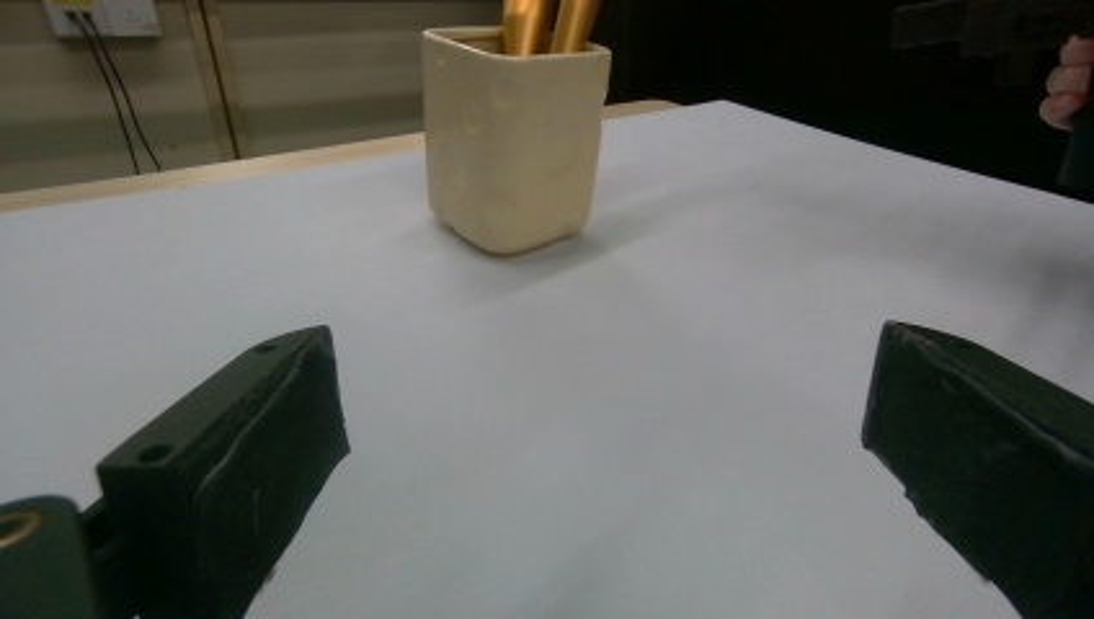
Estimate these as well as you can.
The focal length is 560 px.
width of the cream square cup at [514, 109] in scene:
97 millimetres
